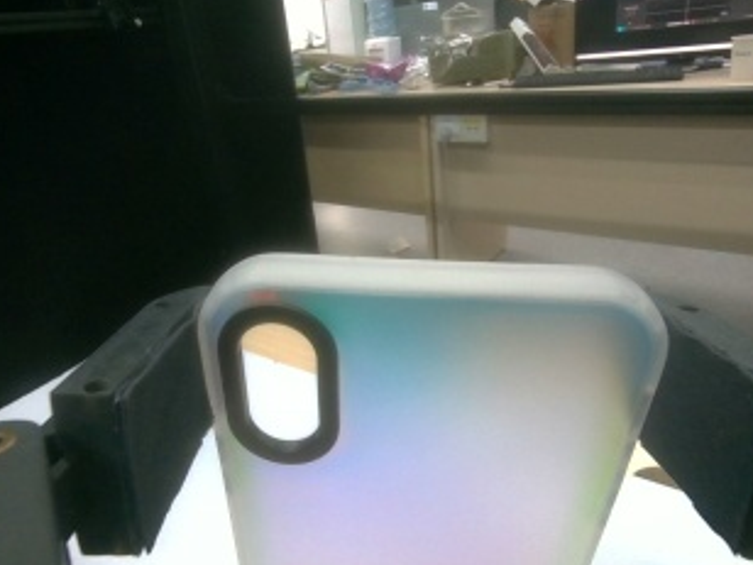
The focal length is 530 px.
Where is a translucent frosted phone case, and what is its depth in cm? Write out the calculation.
Pixel: (492, 360)
Edge pixels: (216, 413), (644, 413)
Size in the image = 644 - 216 = 428 px
Actual size ≈ 6.6 cm
Depth = focal length × actual size / size in the image = 530 × 6.6 / 428 = 8.2 cm
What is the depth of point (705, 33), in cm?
154.5
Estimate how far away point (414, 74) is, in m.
1.80
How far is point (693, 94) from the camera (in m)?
1.23
